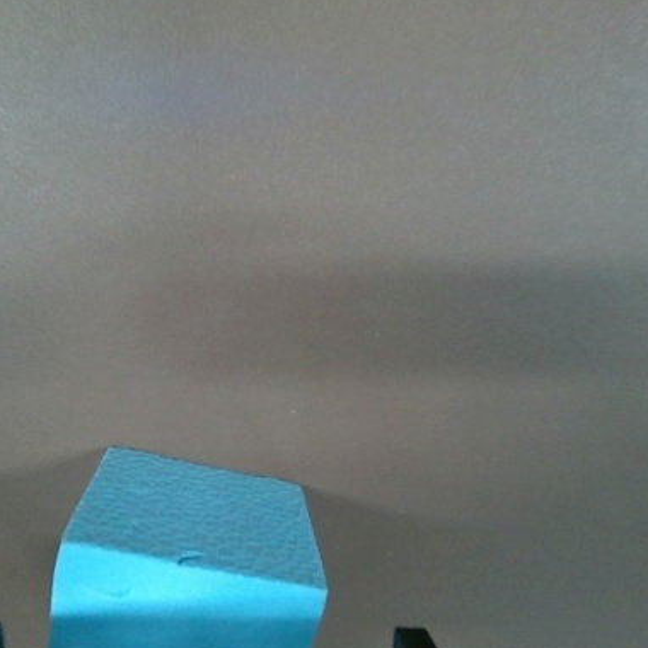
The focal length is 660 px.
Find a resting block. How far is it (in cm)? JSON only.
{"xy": [188, 599], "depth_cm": 14.2}
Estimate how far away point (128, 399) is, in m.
0.190
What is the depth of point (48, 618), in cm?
20.9
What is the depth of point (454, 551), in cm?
20.6
